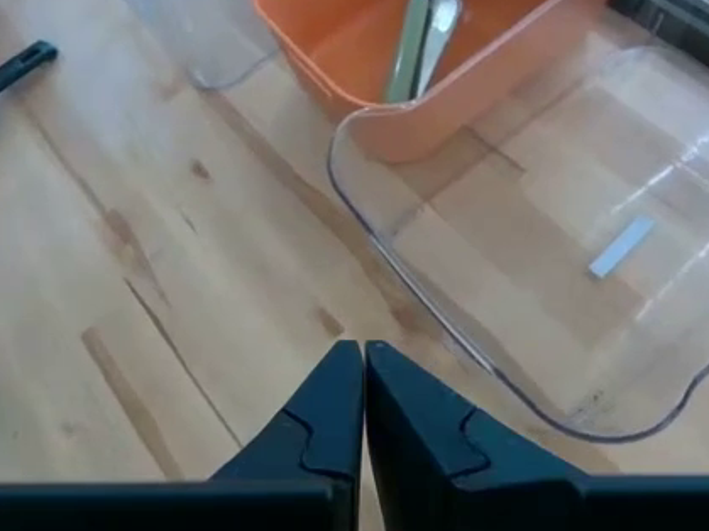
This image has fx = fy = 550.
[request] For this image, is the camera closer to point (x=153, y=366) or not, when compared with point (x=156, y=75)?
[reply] yes
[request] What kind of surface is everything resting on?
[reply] A light wooden surface
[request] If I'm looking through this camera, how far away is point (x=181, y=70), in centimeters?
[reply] 41.4 cm
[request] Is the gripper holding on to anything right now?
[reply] No, its fingers are together with nothing visible between them.
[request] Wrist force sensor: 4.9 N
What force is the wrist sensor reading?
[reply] The wrist force sensor reads 4.9 N.
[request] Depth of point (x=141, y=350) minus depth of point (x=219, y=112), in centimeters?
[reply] -6.1 cm
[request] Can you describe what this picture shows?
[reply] A dark two-fingered gripper points over a wooden surface with a clear plastic container holding a small pale strip, an orange bin with a green item and a silvery item inside, and parts of a few other objects at the edges.
